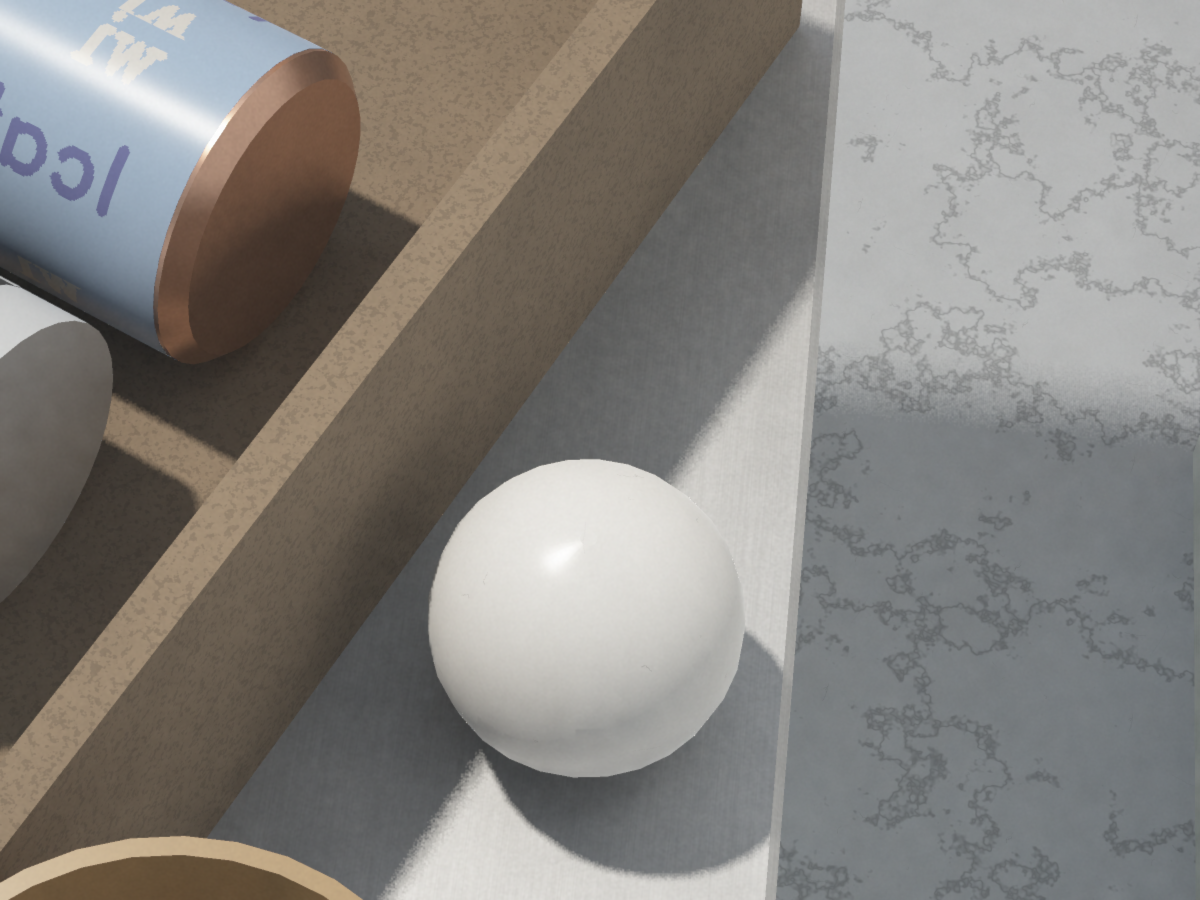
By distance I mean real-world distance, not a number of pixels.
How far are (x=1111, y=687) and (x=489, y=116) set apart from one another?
954 mm

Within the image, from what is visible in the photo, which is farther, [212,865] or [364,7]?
[364,7]

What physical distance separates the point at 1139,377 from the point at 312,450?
3.846 feet

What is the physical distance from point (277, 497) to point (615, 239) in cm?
12.7

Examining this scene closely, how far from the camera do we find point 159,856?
0.42 metres

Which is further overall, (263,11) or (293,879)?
(263,11)

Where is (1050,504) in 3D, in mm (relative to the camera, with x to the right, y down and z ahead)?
(244, 30, 1550)

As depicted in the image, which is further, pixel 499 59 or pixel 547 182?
pixel 499 59

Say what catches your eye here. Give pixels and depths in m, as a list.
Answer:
- ball (586, 618): 0.483 m

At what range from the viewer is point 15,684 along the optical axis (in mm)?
531

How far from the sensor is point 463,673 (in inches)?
19.49

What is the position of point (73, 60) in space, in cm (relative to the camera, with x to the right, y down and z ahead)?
(-9.7, -7.2, 52.6)

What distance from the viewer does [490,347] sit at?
1.753ft

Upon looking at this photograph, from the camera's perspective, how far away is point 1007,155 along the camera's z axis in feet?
5.50

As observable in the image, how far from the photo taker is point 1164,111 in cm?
169.4

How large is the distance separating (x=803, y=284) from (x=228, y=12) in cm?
13.0

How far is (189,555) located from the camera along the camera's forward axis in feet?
1.52

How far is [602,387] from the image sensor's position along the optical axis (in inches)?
22.51
